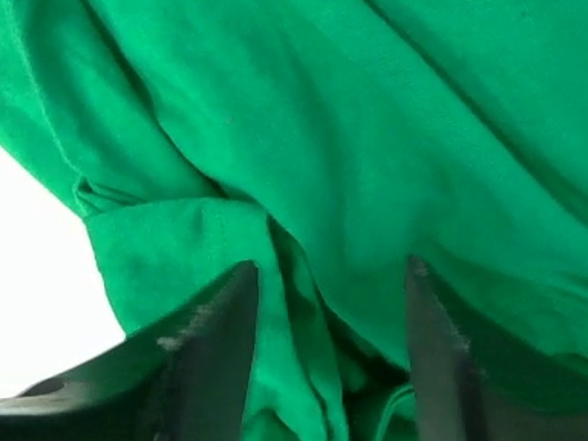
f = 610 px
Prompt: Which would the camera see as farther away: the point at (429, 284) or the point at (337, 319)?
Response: point at (337, 319)

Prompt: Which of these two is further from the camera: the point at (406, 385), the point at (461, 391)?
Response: point at (406, 385)

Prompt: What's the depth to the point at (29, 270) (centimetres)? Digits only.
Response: 26.0

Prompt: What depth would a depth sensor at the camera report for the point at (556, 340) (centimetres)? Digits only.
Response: 16.2

